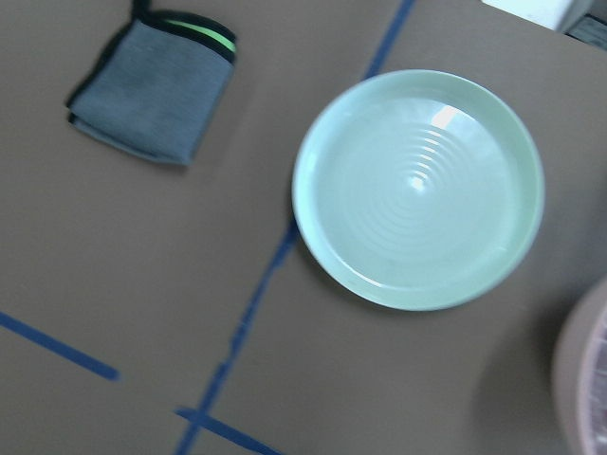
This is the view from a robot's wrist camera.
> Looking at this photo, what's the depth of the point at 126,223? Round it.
36 cm.
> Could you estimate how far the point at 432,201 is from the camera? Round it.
35 cm.
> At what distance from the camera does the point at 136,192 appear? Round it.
36 cm.
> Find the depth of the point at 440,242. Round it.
34 cm.
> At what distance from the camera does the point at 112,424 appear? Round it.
34 cm.
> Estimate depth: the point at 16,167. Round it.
37 cm.
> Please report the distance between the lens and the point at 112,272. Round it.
35 cm.
